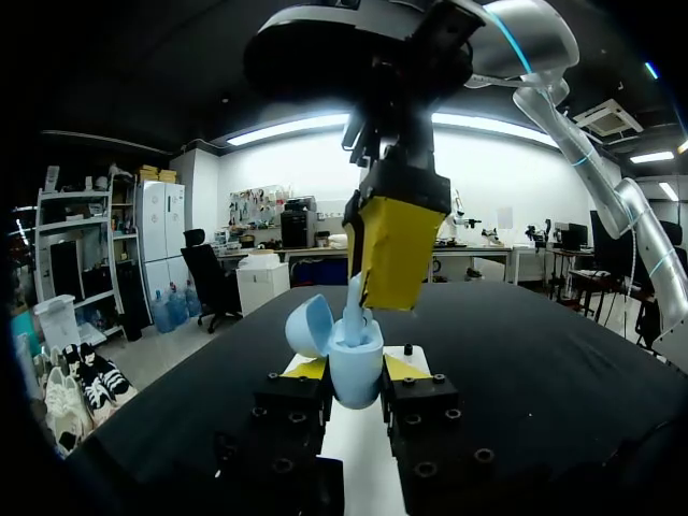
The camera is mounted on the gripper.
### Estimate depth: the surface at <252, 178>.
A) 0.77 meters B) 1.55 meters C) 6.28 meters D) 3.12 meters
D) 3.12 meters

### As seen in the photo, which lies farther from the camera: the surface at <262, 370> or the surface at <550, 284>?
A) the surface at <262, 370> B) the surface at <550, 284>
B) the surface at <550, 284>

### Of the surface at <440, 141> and the surface at <550, 247>, which one is farther from the camera?
A) the surface at <440, 141> B) the surface at <550, 247>
A) the surface at <440, 141>

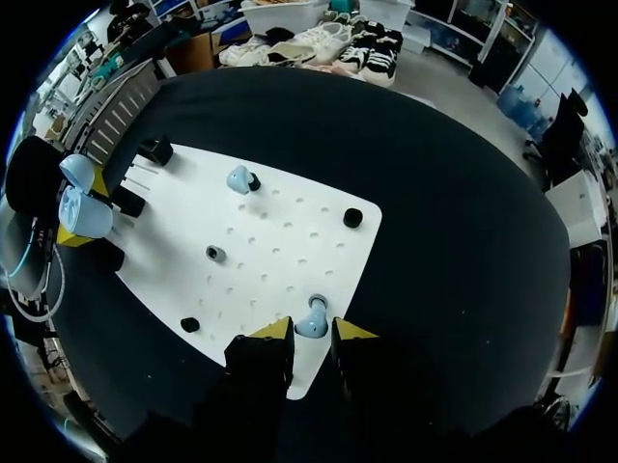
### Estimate depth: the light blue earbud at pixel <311, 325>.
A) 0.15 meters B) 0.24 meters C) 0.06 meters D) 0.09 meters
D) 0.09 meters

### As seen in the photo, which lies farther from the camera: the surface at <204, 100> or the surface at <238, 205>?
A) the surface at <204, 100> B) the surface at <238, 205>
A) the surface at <204, 100>

